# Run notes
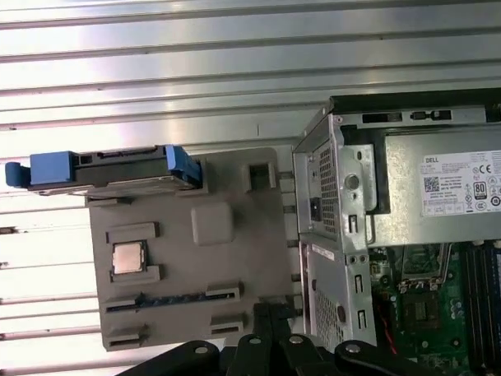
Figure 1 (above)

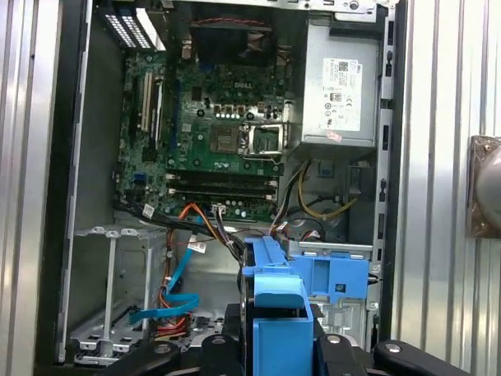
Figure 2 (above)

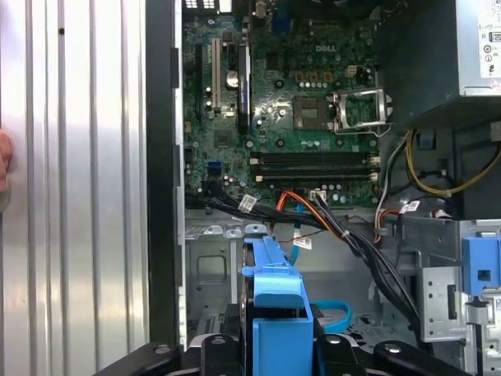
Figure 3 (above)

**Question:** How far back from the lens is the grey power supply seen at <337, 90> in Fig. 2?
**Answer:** 35.2 cm

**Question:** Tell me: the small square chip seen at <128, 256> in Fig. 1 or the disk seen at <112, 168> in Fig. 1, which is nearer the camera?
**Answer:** The disk

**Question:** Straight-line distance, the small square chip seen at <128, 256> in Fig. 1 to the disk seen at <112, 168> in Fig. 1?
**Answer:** 16.4 cm

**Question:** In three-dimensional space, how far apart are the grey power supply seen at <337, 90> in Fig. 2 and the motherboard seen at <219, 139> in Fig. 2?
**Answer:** 20.0 cm

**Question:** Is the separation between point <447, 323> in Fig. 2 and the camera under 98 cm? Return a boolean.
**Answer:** True

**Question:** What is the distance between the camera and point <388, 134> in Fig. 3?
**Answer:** 42.7 cm

